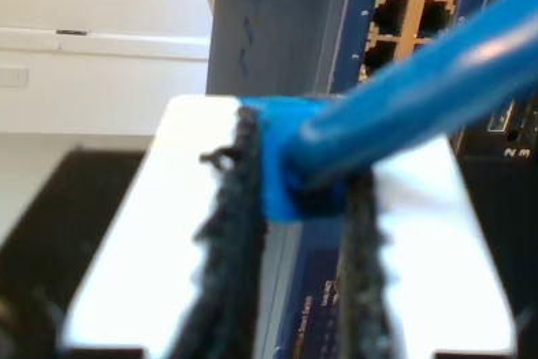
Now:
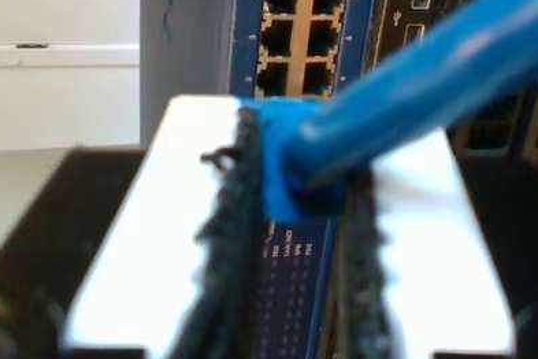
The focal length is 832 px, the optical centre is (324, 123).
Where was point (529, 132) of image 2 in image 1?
out of view
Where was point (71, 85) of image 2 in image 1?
[108, 73]
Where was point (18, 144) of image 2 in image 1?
[52, 127]
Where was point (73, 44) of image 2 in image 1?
[112, 33]
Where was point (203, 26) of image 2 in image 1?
[290, 75]
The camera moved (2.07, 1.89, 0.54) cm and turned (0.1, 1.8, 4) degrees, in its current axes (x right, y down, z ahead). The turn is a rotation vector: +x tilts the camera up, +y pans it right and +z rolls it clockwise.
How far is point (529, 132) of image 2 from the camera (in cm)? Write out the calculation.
Match in image 1: out of view, so can't triangulate
Depth ≈ 30.0 cm
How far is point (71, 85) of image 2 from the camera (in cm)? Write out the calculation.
Match in image 1: (108, 73)
Lens distortion: small
Without the rotation = (108, 73) rotated by (-0.1, -1.8, -4) degrees = (77, 90)
Parallax in x = 77 − 71 = 6 px, too small to triangulate
Depth ≈ 327.1 cm
